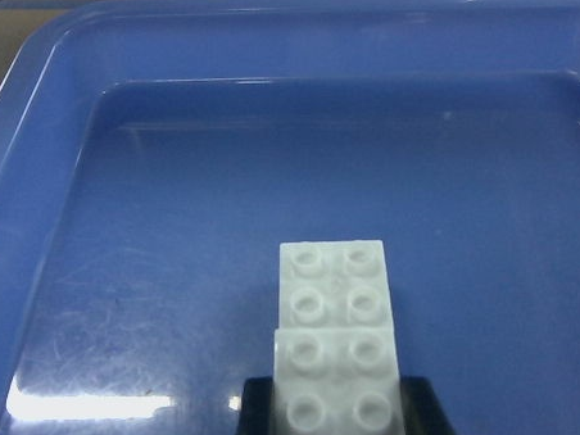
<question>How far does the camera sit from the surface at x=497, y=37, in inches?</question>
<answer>10.2</answer>
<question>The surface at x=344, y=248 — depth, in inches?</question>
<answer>7.2</answer>
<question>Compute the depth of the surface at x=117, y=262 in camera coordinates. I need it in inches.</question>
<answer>8.2</answer>
